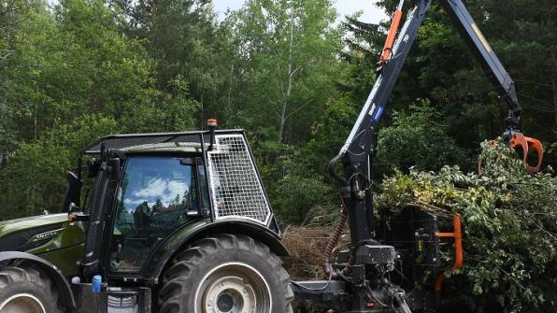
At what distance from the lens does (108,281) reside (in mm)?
7046

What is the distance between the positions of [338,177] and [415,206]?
109 centimetres

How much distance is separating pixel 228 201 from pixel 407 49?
3.18 m

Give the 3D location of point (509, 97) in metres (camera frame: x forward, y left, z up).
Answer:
(10.56, -3.27, 0.83)

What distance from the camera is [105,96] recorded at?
30.2 meters

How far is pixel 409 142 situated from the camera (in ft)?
70.5

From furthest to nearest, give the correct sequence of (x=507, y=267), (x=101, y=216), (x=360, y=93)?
(x=360, y=93), (x=507, y=267), (x=101, y=216)

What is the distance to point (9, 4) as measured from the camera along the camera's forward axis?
849 inches

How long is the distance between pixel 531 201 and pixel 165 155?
15.3ft

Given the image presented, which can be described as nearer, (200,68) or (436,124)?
(436,124)

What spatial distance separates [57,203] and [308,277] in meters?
21.4

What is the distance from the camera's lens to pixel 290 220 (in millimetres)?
25757

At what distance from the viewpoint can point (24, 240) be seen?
7209mm

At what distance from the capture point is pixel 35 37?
74.1 ft

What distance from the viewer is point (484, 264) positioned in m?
8.55

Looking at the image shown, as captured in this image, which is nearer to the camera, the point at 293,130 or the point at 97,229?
the point at 97,229

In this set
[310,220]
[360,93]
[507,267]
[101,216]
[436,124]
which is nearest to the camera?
[101,216]

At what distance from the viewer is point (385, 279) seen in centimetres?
850

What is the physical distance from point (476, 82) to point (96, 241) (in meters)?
15.2

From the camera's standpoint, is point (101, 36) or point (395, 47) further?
point (101, 36)

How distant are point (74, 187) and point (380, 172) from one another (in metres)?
15.5

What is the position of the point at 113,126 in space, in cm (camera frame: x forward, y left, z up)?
(2830, 627, 114)

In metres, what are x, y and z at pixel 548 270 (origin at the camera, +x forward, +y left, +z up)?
(9.09, -3.26, -1.38)
